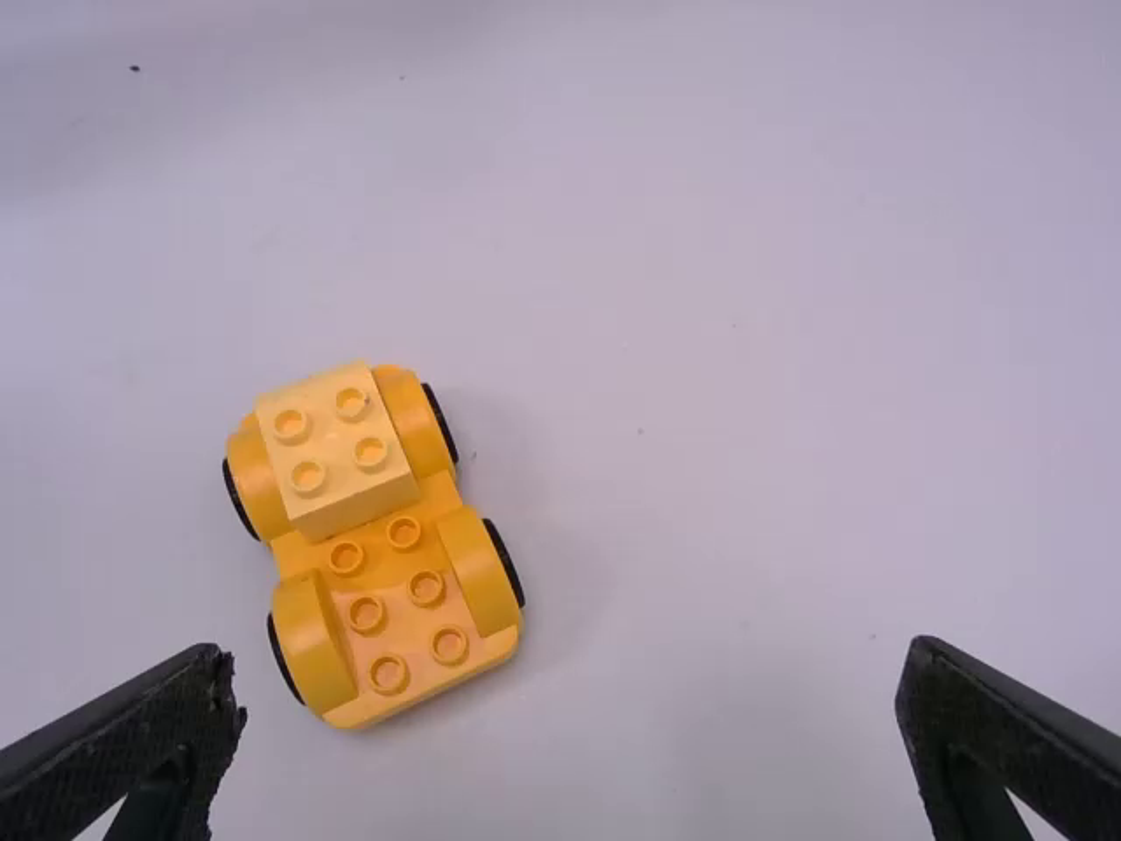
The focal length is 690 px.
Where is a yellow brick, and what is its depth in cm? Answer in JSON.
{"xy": [337, 454], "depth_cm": 17.4}
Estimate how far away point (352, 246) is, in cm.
25.6
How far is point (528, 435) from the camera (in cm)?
22.1
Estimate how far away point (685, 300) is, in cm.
24.9
